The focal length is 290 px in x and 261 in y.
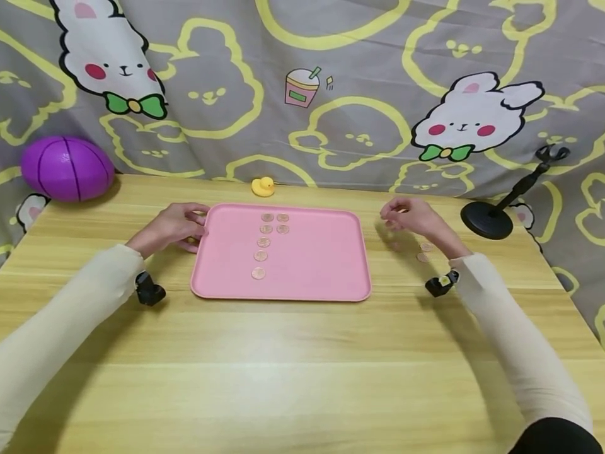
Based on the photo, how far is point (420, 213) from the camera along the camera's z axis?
18.63 inches

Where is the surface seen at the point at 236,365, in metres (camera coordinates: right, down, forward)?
(-0.094, 0.218, 0.418)

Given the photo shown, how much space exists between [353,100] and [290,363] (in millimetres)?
477

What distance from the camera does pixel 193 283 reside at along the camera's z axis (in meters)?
0.483

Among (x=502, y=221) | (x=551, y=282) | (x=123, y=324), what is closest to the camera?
(x=123, y=324)

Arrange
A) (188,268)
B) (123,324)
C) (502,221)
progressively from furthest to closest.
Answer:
(502,221)
(188,268)
(123,324)

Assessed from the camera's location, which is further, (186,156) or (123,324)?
(186,156)

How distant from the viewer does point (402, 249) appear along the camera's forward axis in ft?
1.933

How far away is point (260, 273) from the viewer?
0.512 meters

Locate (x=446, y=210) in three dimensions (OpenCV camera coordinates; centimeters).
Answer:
(33.9, -4.3, 68.2)

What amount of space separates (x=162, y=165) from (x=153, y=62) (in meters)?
0.245

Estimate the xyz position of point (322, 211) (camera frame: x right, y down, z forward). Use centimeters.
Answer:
(4.3, -3.8, 62.4)

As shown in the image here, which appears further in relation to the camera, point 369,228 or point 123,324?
point 369,228

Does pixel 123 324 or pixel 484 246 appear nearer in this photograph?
pixel 123 324

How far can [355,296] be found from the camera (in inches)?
19.38

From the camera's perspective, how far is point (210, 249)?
52.9cm

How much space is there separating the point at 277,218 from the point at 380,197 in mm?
255

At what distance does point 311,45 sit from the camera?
1.392 feet

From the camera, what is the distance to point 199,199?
24.50 inches

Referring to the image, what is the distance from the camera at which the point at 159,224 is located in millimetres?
429

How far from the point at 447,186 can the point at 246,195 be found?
466 millimetres

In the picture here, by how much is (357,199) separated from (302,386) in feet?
1.408

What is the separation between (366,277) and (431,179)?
1.044ft
